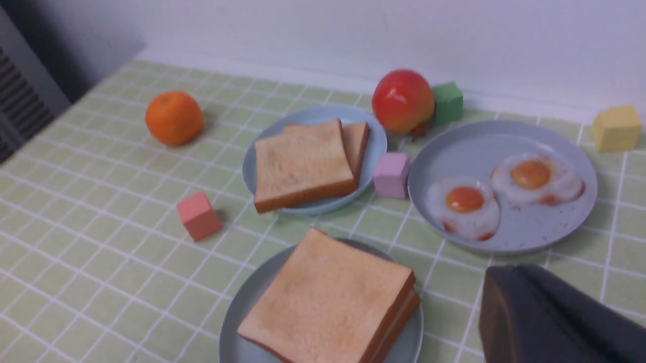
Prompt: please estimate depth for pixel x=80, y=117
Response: It's roughly 80.3 cm from the lens.

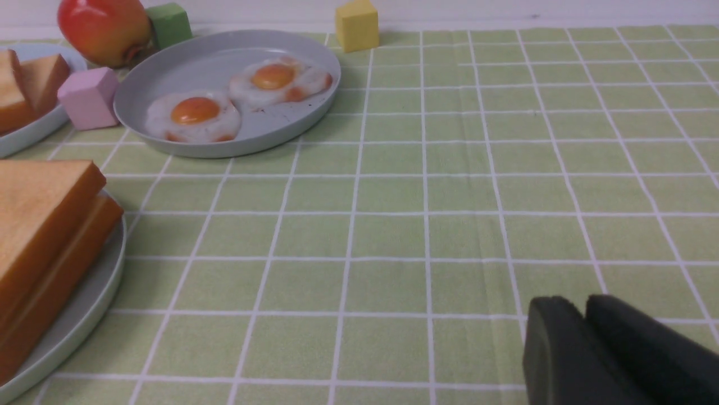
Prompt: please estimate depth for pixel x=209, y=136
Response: It's roughly 39.3 cm from the lens.

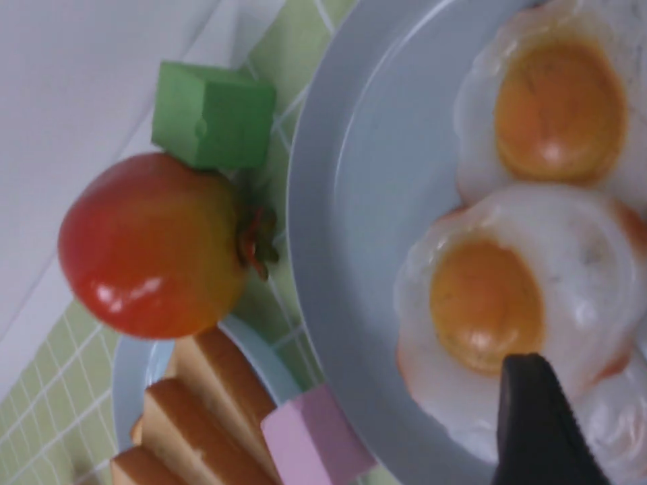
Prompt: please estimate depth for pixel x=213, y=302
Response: It's roughly 26.5 cm from the lens.

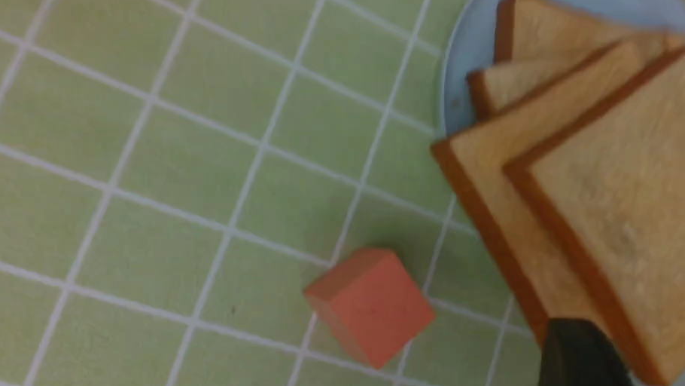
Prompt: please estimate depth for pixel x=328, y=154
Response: It's roughly 30.6 cm from the lens.

